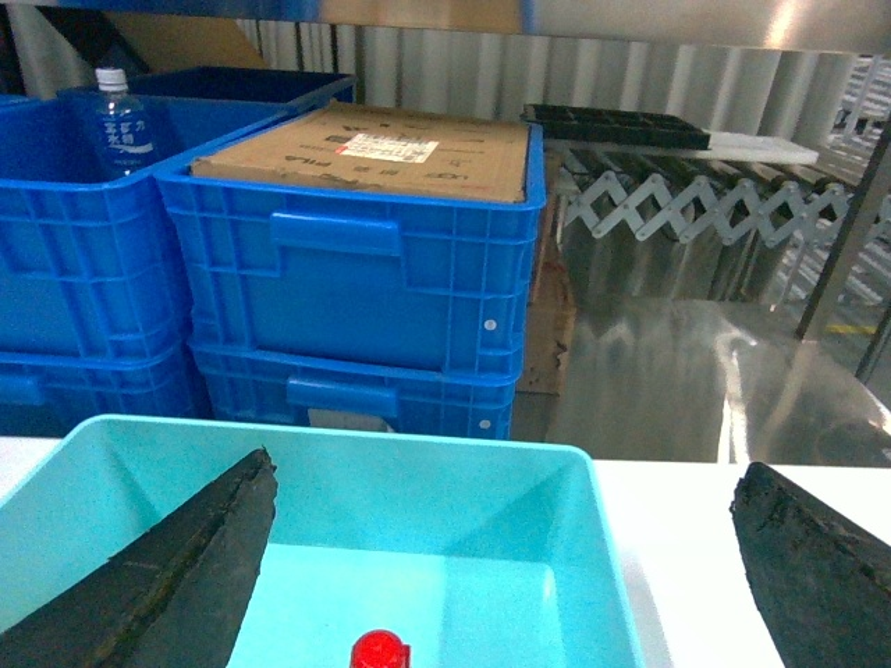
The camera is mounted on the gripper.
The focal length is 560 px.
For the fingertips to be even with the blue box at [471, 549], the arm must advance 19 cm.
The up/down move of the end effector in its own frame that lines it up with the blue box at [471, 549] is 25 cm down.
